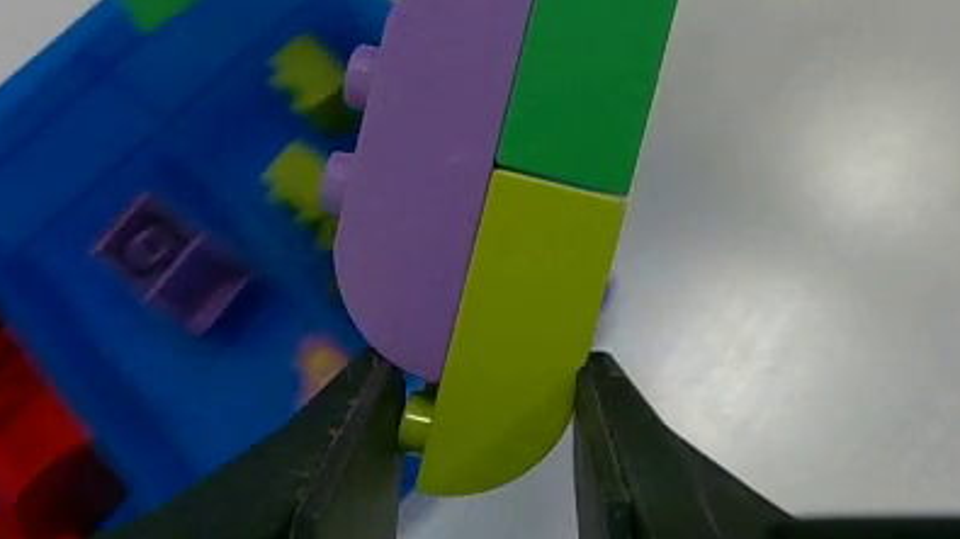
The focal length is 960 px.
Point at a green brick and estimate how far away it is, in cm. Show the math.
Location: (589, 66)
Endpoints: (523, 53), (655, 86)
Size in the image = √((655 − 523)² + (86 − 53)²) = 136 px
Real size ≈ 1.8 cm
Distance from the camera = focal length × real size / size in the image = 960 × 1.8 / 136 = 12.7 cm
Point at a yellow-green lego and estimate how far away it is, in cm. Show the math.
Location: (548, 239)
Endpoints: (461, 494), (569, 187)
Size in the image = √((569 − 461)² + (494 − 187)²) = 325 px
Real size ≈ 4.5 cm
Distance from the camera = focal length × real size / size in the image = 960 × 4.5 / 325 = 13.3 cm
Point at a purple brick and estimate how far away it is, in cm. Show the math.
Location: (433, 86)
Endpoints: (360, 129), (493, 161)
Size in the image = √((493 − 360)² + (161 − 129)²) = 137 px
Real size ≈ 1.9 cm
Distance from the camera = focal length × real size / size in the image = 960 × 1.9 / 137 = 13.3 cm
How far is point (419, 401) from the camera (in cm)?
13.4
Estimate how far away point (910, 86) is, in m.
0.38
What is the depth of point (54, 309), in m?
0.39
